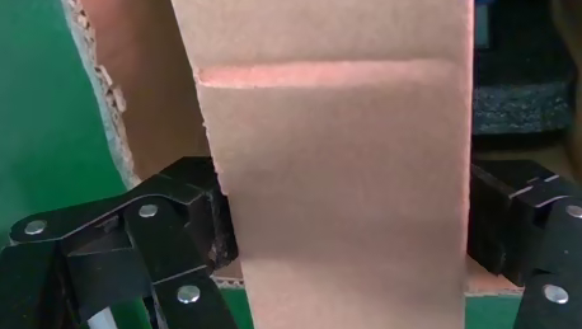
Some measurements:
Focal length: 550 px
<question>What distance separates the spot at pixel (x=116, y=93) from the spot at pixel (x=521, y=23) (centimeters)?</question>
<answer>36.1 cm</answer>
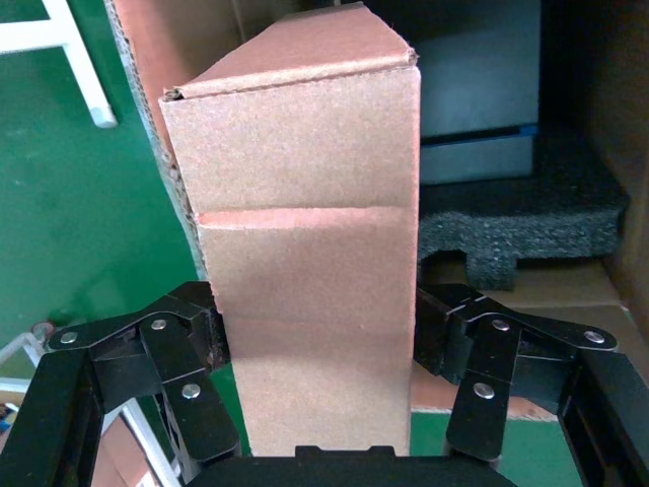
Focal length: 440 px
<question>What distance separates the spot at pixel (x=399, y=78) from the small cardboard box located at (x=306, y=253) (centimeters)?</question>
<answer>4.8 cm</answer>
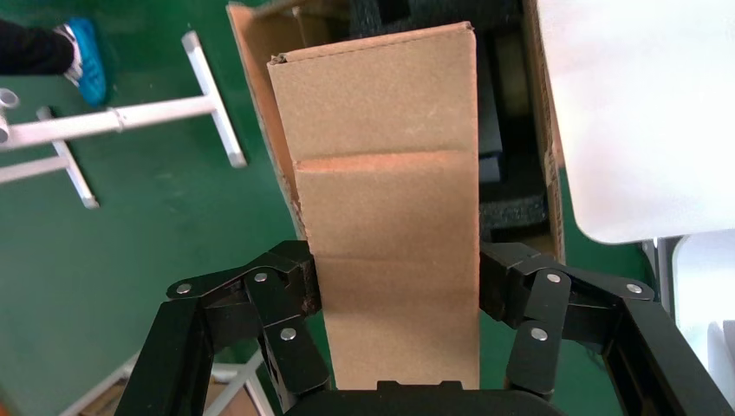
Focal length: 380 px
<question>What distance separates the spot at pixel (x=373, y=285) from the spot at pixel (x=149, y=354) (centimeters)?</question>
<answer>6.9 cm</answer>
